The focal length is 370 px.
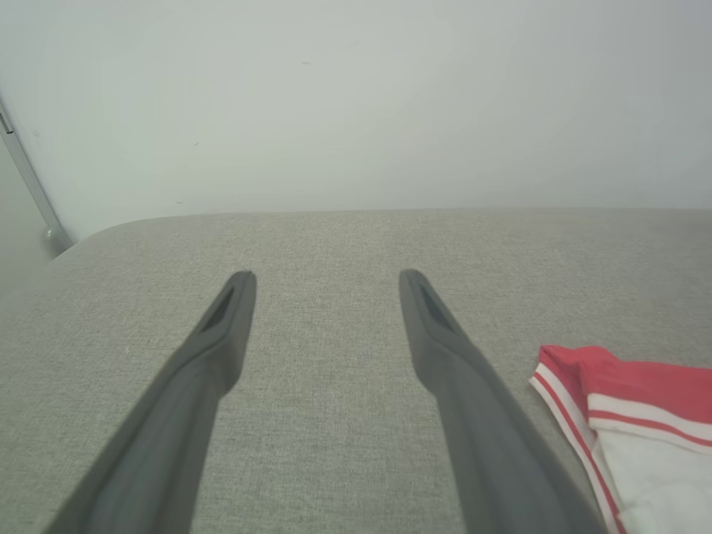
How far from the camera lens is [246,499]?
0.181 metres

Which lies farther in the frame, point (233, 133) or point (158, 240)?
point (233, 133)

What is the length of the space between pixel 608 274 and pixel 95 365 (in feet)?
1.369

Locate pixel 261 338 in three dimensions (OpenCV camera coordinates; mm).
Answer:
(-69, 52, 267)

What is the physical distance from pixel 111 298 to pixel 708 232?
60.2 cm

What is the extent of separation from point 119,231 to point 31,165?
39.8cm

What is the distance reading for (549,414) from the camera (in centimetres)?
21.3

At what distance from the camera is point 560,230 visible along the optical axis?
391 mm

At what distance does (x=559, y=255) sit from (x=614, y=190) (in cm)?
41.0

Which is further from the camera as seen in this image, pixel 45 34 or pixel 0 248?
pixel 0 248

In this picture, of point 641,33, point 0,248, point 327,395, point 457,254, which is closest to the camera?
point 327,395

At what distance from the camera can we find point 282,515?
6.90 inches

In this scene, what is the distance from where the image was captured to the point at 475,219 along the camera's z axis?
425 millimetres

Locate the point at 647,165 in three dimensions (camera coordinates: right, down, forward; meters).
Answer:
(0.495, -0.172, 0.612)

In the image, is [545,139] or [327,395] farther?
[545,139]

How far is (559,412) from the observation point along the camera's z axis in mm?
208

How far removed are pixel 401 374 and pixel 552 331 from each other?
0.116 metres

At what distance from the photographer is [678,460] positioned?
0.596 ft

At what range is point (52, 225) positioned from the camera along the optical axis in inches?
27.74

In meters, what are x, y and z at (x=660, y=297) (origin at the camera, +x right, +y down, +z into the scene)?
(0.242, 0.024, 0.291)

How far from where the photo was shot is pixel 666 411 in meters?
0.197

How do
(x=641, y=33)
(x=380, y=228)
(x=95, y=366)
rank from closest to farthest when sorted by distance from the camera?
(x=95, y=366), (x=380, y=228), (x=641, y=33)

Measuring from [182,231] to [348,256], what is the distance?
21.8 centimetres
